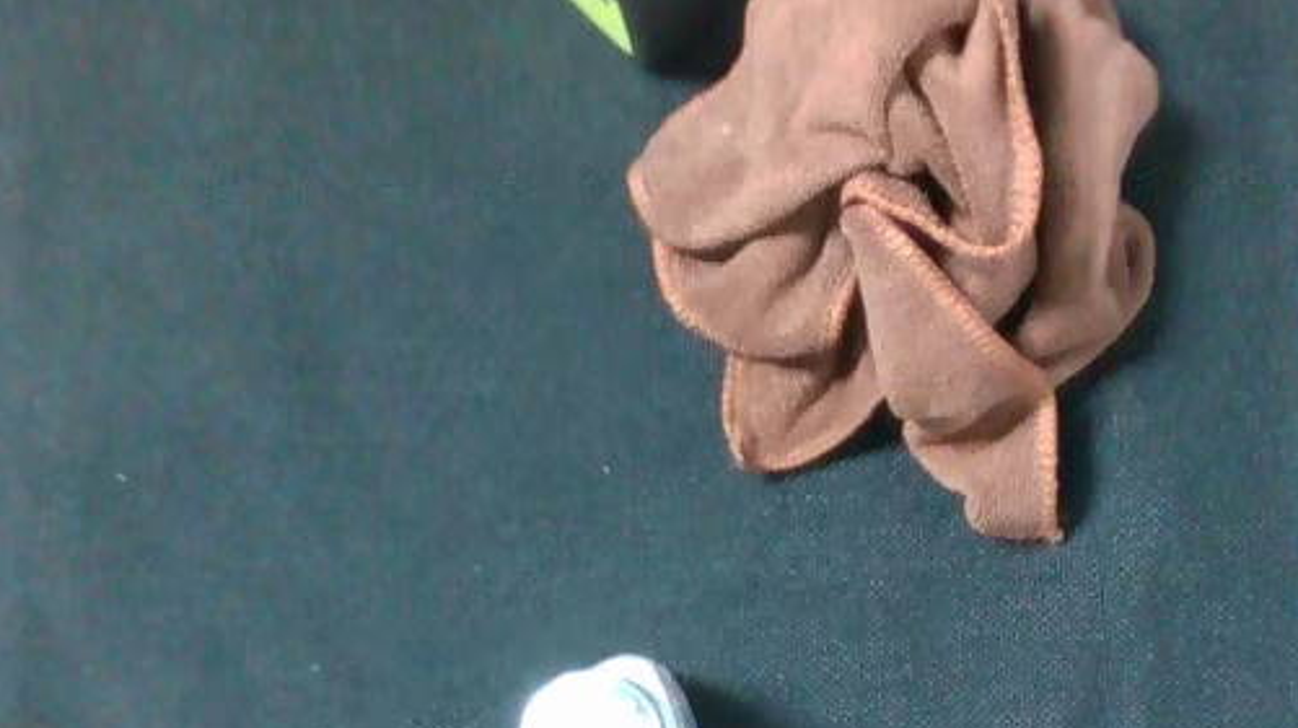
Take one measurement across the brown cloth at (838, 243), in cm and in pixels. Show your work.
Actual size ≈ 13.2 cm
Endpoints: (653, 241), (1153, 249)
Size in pixels = √((1153 - 653)² + (249 - 241)²) = 500 px
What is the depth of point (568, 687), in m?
0.34
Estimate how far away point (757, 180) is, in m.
0.40
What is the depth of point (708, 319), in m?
0.42
